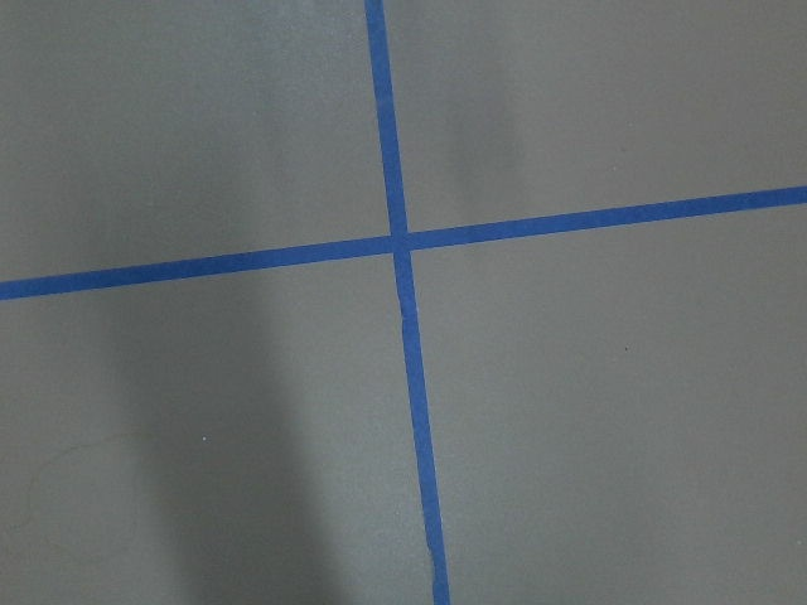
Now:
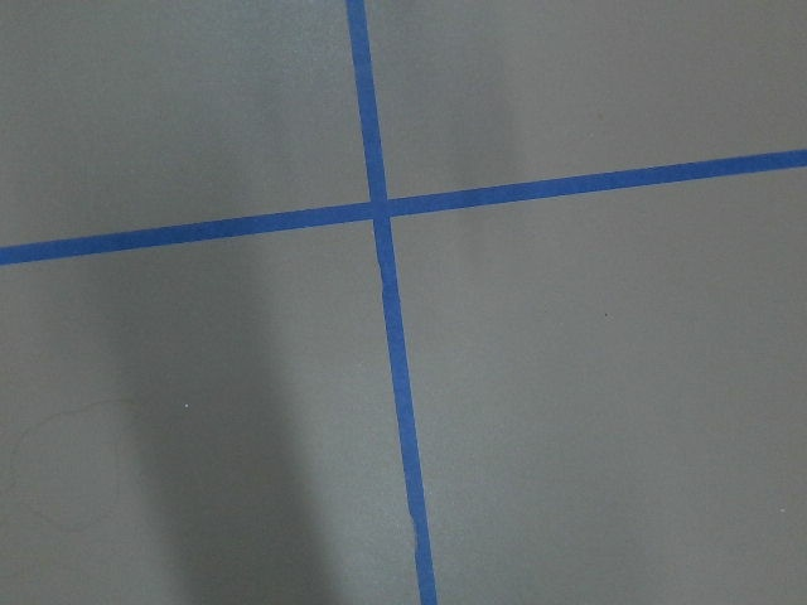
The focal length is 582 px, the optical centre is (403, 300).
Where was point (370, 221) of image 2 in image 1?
[390, 254]
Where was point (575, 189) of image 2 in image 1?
[597, 223]
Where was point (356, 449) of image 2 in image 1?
[374, 482]
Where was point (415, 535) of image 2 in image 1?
[432, 567]
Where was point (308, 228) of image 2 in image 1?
[328, 261]
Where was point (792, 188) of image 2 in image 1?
out of view
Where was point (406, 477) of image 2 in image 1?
[424, 509]
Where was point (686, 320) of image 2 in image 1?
[706, 354]
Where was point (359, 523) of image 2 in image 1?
[377, 556]
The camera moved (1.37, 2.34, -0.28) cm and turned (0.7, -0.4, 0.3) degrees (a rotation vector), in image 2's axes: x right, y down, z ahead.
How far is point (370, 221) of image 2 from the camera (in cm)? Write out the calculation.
In image 1: (390, 254)
Lens distortion: small
Without the rotation = (390, 254) rotated by (-0.7, 0.4, -0.3) degrees = (394, 261)
Parallax in y = 261 - 221 = 40 px
Pixels from centre = 261 - 300 = -39 px
Depth = (focal length · move down - pixels from centre · move ahead) / parallax = (582 · 2.34 - (-39) · (-0.28)) / 40 = (1361.88 - 10.92) / 40 = 1350.96 / 40 = 33.8 cm
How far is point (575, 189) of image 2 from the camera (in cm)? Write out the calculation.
In image 1: (597, 223)
Lens distortion: small
Without the rotation = (597, 223) rotated by (-0.7, 0.4, -0.3) degrees = (601, 229)
Parallax in y = 229 - 189 = 40 px
Pixels from centre = 229 - 300 = -71 px
Depth = (focal length · move down - pixels from centre · move ahead) / parallax = (582 · 2.34 - (-71) · (-0.28)) / 40 = (1361.88 - 19.88) / 40 = 1342 / 40 = 33.5 cm
